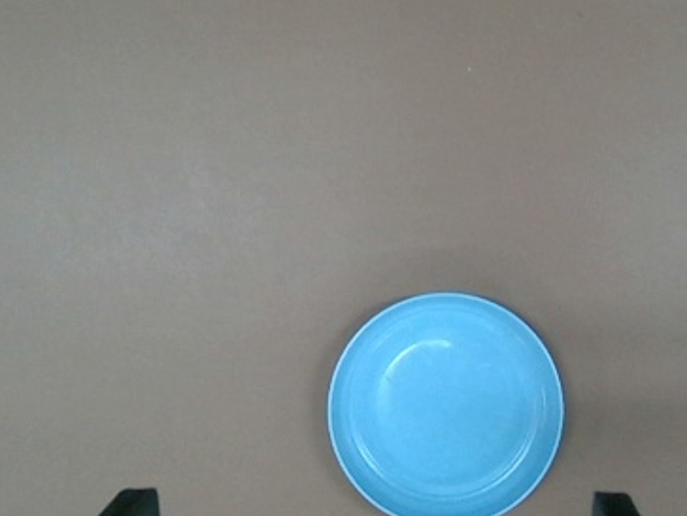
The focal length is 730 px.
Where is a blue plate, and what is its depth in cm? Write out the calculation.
Location: (446, 390)
Edges: (329, 411), (563, 411)
Span in pixels = 563 - 329 = 234 px
True span: about 19.9 cm
Distance from the camera = focal length * true span / span in pixels = 730 * 19.9 / 234 = 62.1 cm
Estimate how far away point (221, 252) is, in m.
0.641
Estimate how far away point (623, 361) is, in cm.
65.1
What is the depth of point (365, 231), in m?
0.646
